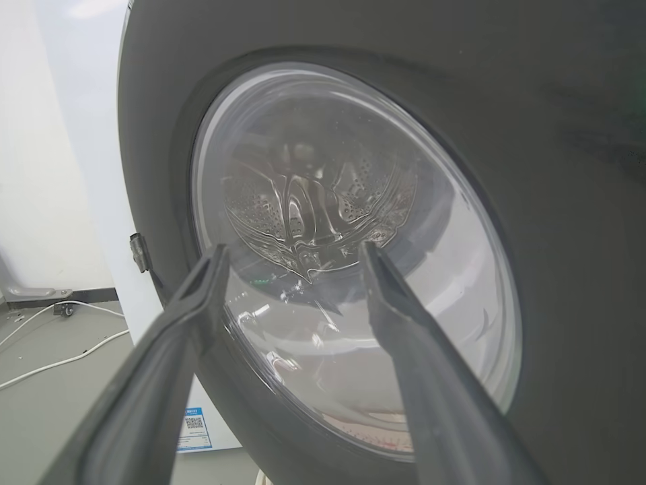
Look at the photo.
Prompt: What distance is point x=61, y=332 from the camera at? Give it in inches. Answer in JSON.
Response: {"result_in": 38.0}

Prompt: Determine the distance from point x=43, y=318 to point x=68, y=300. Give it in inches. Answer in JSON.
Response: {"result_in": 3.9}

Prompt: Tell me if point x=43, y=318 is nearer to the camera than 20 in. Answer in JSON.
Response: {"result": false}

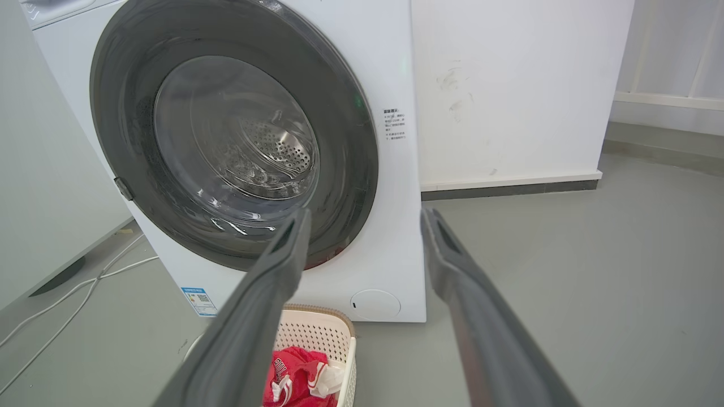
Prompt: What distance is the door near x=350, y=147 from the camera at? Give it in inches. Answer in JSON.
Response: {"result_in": 16.1}

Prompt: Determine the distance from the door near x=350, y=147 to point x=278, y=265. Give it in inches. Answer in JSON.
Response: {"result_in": 13.3}

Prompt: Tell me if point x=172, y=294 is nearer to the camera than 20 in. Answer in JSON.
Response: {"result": false}

